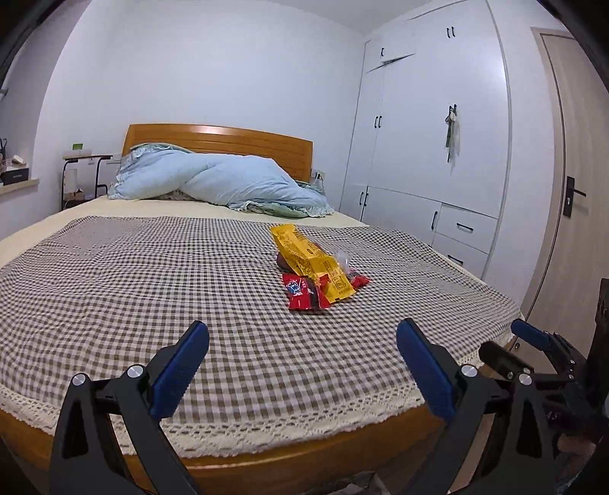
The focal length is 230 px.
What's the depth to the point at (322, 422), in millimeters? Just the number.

186

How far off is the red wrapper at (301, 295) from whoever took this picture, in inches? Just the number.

15.1

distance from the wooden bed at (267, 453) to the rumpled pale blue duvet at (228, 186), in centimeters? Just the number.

125.8

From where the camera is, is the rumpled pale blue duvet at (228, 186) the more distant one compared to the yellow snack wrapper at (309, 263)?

Yep.

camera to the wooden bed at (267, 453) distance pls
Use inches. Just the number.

6.2

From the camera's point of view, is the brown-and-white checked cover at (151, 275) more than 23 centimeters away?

Yep.

